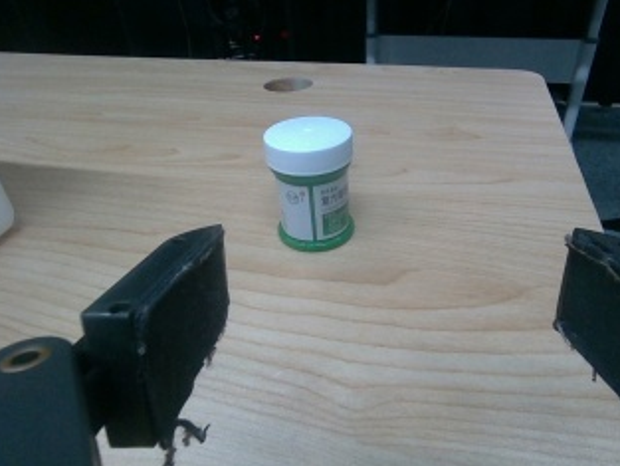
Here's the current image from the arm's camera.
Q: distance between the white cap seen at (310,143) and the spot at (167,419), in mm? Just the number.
136

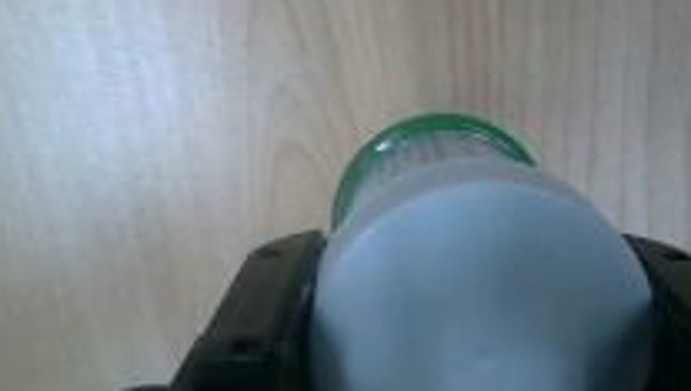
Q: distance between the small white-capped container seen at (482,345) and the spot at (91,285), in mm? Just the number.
159

